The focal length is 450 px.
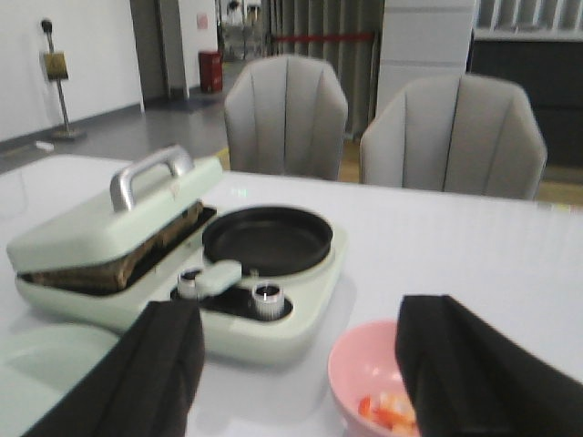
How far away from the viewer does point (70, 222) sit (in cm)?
51.0

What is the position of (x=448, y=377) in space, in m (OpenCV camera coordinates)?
(0.029, 0.030, 0.081)

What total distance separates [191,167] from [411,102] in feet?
2.93

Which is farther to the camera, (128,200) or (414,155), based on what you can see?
(414,155)

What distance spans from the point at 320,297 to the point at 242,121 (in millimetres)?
1372

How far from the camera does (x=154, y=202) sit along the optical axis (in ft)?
1.63

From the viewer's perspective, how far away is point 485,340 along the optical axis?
8.3 centimetres

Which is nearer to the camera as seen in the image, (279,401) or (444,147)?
(279,401)

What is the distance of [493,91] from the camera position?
4.031 ft

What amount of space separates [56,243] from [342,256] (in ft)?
1.05

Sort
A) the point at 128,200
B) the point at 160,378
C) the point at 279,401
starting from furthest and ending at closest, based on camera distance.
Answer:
the point at 128,200 > the point at 279,401 > the point at 160,378

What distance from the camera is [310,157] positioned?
1822 millimetres

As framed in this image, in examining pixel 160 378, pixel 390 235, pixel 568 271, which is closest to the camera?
pixel 160 378

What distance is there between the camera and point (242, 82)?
68.80 inches

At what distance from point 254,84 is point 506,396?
1.79 metres

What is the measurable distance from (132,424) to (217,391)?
39.3 centimetres

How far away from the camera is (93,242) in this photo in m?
0.45

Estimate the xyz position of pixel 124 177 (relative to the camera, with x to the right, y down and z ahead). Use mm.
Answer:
(-175, -33, 480)

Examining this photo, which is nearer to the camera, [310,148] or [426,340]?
[426,340]

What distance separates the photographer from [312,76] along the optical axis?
1758 millimetres

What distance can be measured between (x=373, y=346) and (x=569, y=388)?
0.37 metres

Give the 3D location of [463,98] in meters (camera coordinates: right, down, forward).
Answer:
(0.489, -0.307, 1.267)

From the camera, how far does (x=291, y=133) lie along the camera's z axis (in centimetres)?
182.6
